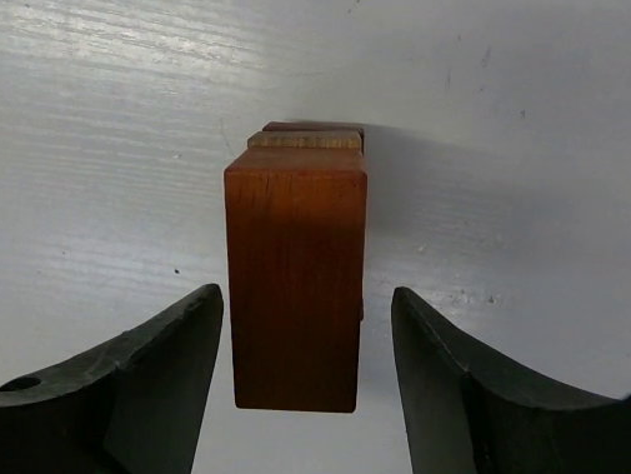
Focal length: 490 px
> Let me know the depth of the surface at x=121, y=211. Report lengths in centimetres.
18.2 cm.
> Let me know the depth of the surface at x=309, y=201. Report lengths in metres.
0.102 m, roughly.
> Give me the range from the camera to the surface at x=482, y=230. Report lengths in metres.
Somewhere near 0.179 m.
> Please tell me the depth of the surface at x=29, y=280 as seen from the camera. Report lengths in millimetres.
About 192 mm from the camera.
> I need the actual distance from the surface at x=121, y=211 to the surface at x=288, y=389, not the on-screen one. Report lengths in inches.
I get 4.0 in.
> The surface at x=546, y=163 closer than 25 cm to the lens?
yes
